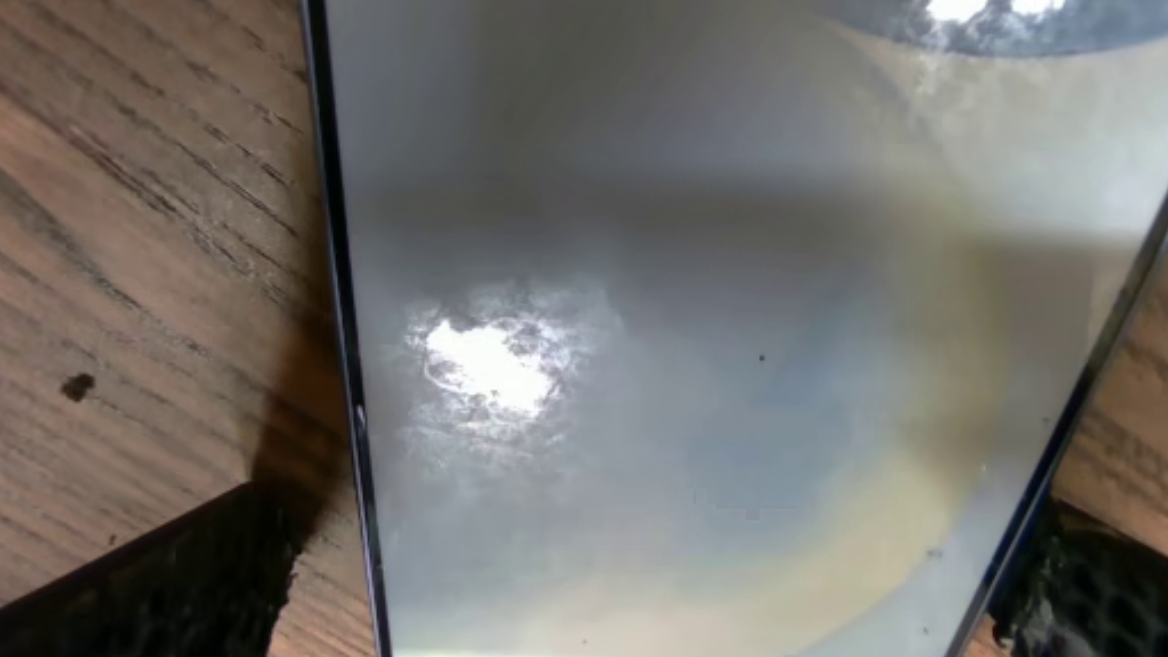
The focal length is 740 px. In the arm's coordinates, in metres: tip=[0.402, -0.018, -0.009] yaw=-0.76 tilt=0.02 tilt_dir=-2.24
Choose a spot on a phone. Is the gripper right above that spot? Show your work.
Phone: pixel (774, 110)
Spot straight below the gripper: (644, 525)
Gap right in the image ≈ 0.011 m
Gap up in the image ≈ 0.055 m
Image right, in the arm's axes = (cos(yaw), sin(yaw)) = (cos(-0.76), sin(-0.76)) = (0.725, -0.689)
Image up, in the arm's axes = (-sin(yaw), cos(yaw)) = (0.689, 0.725)
Move = gap right · image right + gap up · image up = 0.011 · (0.725, -0.689) + 0.055 · (0.689, 0.725) = (0.046, 0.032) m
New position = tip + move = (0.402, -0.018) + (0.046, 0.032) = (0.448, 0.014) m
Distance to move = √(0.046² + 0.032²) = 0.056 m
Lined up (within 0.02 m)? 0.056 ≥ 0.02, so no
